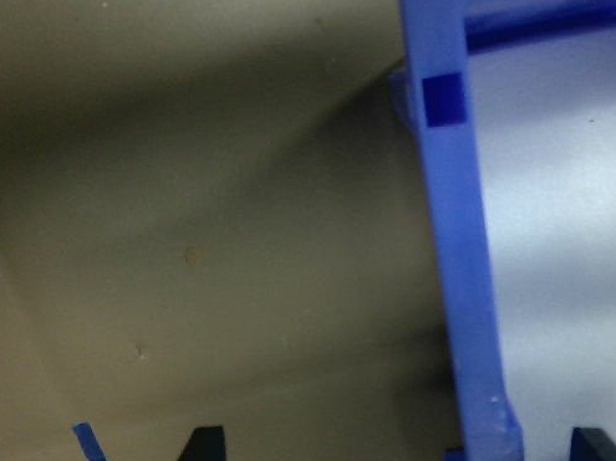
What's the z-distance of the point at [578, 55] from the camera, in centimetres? Around 23.4 cm
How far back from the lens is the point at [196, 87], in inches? Around 10.0 in
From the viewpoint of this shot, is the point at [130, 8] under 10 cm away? No
